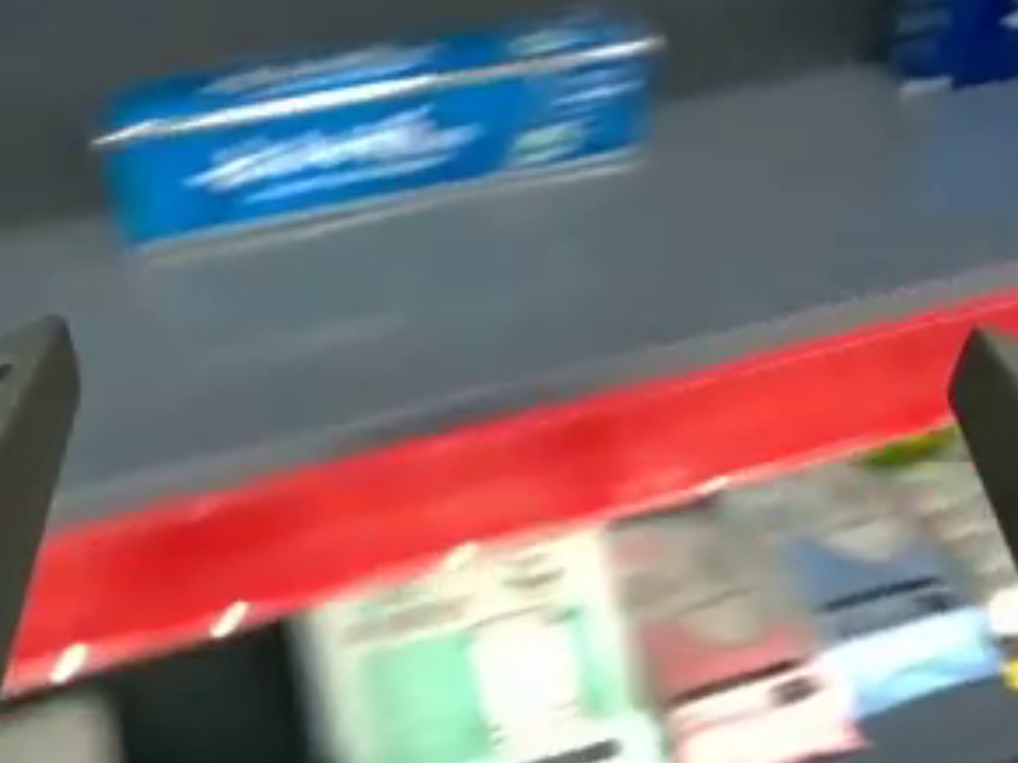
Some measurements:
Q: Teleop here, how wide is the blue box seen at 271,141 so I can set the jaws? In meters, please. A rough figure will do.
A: Just about 0.05 m.
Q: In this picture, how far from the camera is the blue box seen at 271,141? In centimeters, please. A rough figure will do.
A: Roughly 39 cm.
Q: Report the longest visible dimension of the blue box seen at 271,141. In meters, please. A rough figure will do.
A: About 0.19 m.
